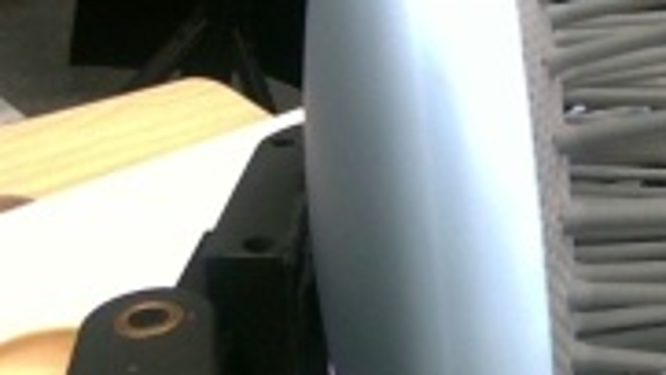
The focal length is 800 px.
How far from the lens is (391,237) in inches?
2.40

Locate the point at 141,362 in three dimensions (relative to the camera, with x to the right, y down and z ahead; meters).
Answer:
(-0.015, 0.014, 0.069)

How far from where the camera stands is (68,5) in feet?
7.117

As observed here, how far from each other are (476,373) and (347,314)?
0.039 feet

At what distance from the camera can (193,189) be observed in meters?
0.527

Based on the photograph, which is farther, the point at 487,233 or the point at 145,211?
the point at 145,211

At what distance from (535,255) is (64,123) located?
1.815ft

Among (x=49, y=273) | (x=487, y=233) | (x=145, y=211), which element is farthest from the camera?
(x=145, y=211)

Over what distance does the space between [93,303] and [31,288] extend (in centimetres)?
3.0

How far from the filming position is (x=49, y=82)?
1.829m

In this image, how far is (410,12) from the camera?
60 mm

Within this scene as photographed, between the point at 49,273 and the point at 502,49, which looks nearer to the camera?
the point at 502,49

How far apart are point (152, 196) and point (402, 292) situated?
461mm

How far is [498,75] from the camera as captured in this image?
0.060 m

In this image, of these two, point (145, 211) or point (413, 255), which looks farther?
point (145, 211)

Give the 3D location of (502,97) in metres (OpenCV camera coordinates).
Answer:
(0.013, -0.007, 0.060)

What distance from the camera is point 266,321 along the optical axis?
77 millimetres

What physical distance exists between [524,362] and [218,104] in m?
0.616

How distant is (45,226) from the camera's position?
0.456 meters

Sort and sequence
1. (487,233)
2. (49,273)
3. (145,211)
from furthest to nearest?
1. (145,211)
2. (49,273)
3. (487,233)

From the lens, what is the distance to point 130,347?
0.071 meters

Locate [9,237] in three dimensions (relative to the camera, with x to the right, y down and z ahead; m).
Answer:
(-0.168, 0.025, 0.442)

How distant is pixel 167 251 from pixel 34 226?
0.232 ft
